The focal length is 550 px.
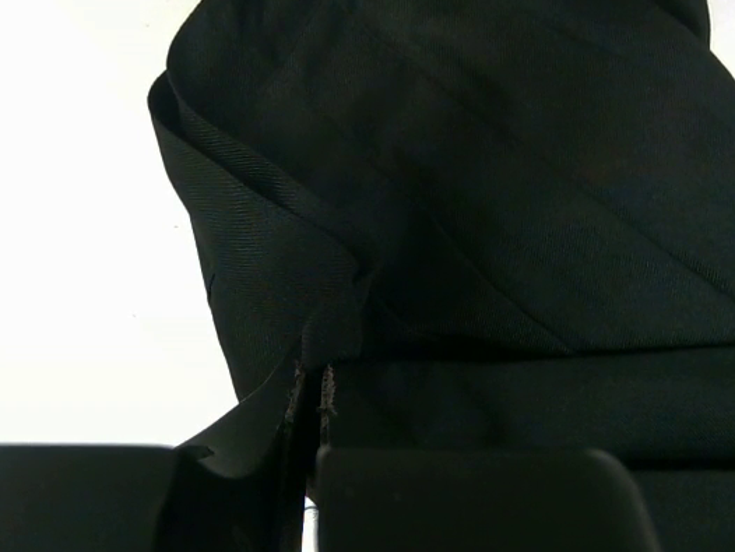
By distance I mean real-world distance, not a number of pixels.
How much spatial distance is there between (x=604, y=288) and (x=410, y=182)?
92 millimetres

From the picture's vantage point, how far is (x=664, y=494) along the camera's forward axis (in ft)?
0.727

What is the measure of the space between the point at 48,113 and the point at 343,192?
0.476 feet

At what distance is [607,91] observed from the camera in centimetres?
22.7

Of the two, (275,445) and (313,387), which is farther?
(313,387)

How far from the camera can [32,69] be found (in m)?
0.244

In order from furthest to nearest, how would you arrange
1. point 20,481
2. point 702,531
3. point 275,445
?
point 702,531 → point 275,445 → point 20,481

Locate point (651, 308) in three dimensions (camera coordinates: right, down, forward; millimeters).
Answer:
(119, 13, 234)

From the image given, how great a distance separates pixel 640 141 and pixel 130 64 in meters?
0.224

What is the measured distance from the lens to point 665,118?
0.228 metres

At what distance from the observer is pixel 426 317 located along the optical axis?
0.761 feet

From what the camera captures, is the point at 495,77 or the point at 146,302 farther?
the point at 146,302

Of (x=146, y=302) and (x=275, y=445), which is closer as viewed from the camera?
(x=275, y=445)

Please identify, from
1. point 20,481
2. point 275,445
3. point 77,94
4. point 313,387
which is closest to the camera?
point 20,481

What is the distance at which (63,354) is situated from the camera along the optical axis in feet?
0.878

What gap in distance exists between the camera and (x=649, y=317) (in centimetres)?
23.4

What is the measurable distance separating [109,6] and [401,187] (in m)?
0.155

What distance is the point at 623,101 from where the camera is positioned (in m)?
0.227

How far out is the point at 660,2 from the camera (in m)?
0.225

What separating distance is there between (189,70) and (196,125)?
0.082 ft

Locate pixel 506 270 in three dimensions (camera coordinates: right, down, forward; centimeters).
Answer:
(5.8, -0.2, 23.3)

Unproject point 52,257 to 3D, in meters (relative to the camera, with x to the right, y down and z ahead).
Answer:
(-0.154, -0.009, 0.259)

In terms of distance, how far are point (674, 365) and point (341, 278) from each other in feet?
0.477
